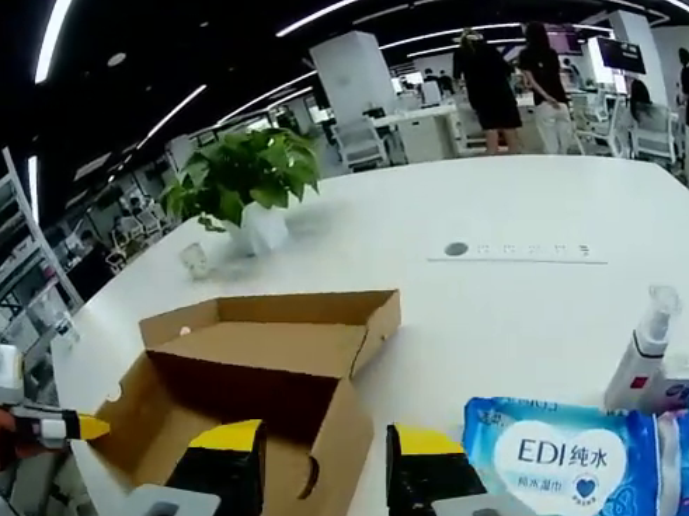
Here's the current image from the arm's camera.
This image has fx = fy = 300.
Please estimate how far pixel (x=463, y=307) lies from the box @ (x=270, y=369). 23.7 centimeters
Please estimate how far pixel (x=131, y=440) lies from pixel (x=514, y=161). 105.6 centimeters
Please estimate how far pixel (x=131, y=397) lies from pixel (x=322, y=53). 571.1 centimeters
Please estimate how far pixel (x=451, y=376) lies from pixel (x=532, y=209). 40.5 centimeters
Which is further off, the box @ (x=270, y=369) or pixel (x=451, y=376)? pixel (x=451, y=376)
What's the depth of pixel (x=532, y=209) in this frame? 48.9 centimeters
